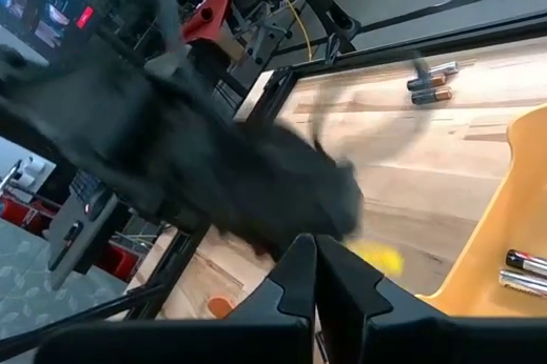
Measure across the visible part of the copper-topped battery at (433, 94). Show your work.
True size ≈ 5.0 cm
Endpoints: (411, 99), (451, 91)
Apparent size = √((451 - 411)² + (99 - 91)²) = 41 px
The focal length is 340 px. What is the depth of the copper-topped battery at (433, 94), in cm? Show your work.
Depth = focal length × true size / apparent size = 340 × 5.0 / 41 = 41.5 cm
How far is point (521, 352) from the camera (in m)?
0.035
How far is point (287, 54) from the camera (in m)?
3.037
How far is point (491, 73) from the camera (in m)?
0.399
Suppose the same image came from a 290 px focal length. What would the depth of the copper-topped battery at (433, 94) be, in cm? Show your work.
Depth = focal length × true size / apparent size = 290 × 5.0 / 41 = 35.4 cm
